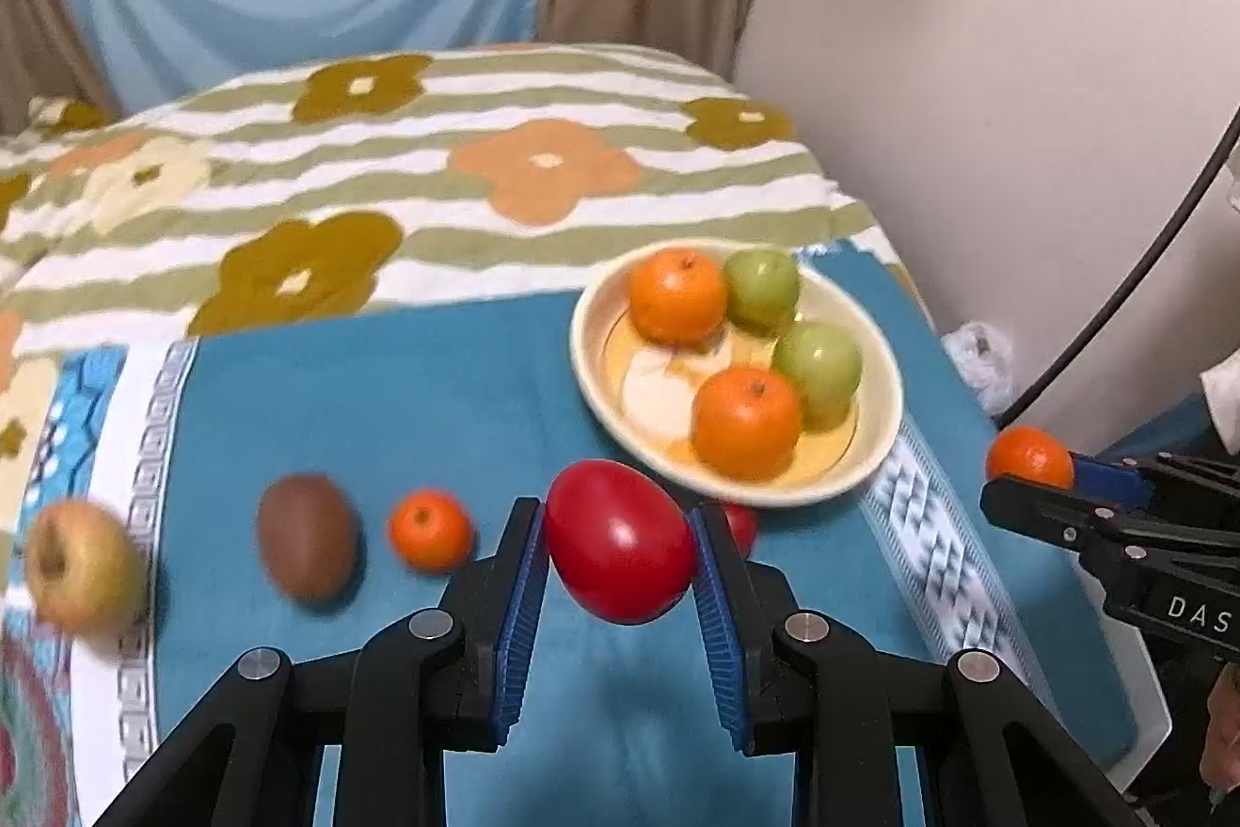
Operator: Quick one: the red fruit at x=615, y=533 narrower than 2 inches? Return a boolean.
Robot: True
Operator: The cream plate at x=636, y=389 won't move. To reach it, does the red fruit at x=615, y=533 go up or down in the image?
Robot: Up
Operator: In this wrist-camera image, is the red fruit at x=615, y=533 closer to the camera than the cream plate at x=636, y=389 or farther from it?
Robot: Closer
